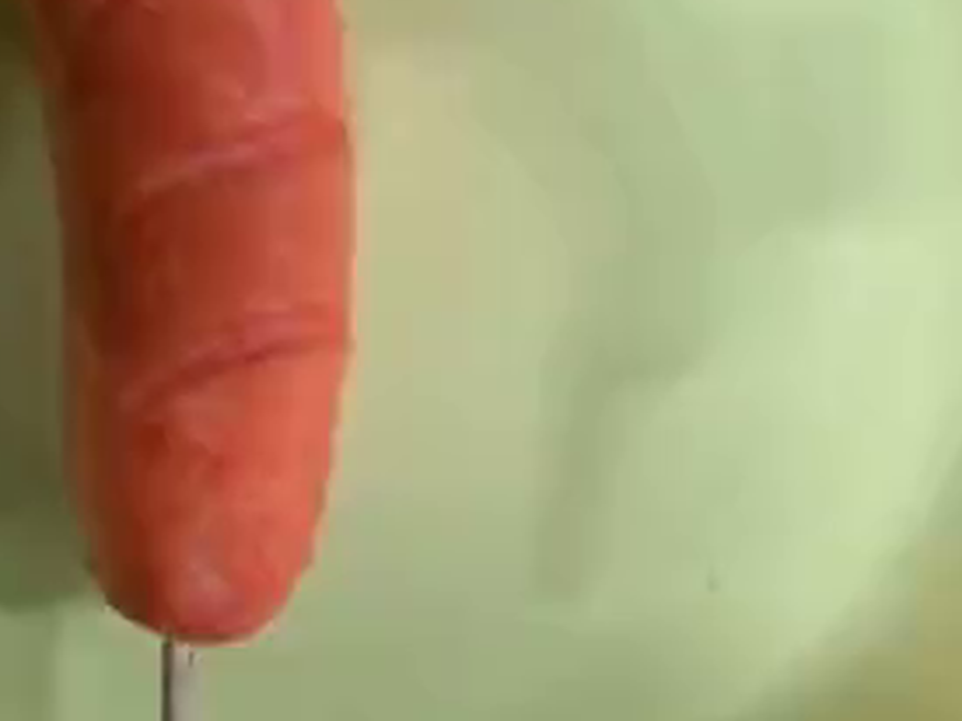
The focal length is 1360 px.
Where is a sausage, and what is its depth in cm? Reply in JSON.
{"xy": [166, 92], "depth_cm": 11.4}
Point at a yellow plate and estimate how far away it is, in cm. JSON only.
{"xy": [862, 229], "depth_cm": 15.1}
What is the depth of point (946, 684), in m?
0.16
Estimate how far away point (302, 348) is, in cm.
12.3
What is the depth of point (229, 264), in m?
0.12
